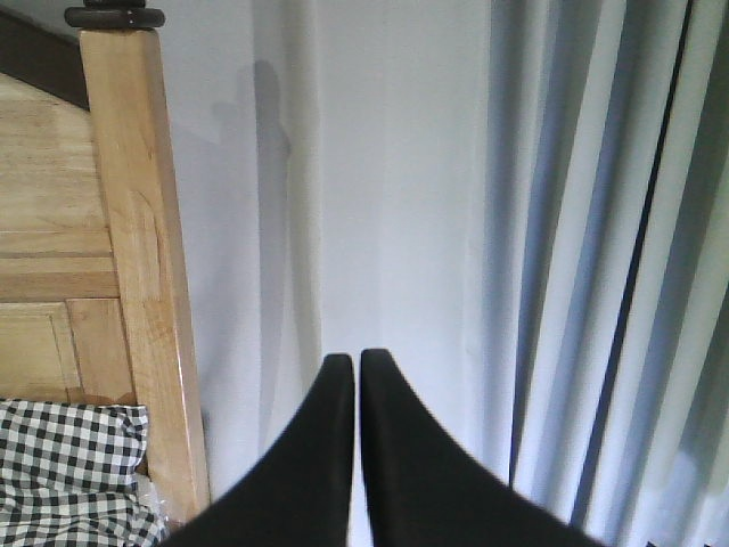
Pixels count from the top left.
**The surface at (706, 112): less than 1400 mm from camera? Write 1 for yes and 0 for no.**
1

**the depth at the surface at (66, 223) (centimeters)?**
63.8 cm

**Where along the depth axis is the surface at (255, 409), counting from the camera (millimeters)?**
833 mm

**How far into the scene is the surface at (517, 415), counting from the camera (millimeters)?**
972 mm

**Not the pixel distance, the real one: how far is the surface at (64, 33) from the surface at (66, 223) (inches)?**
7.9 in

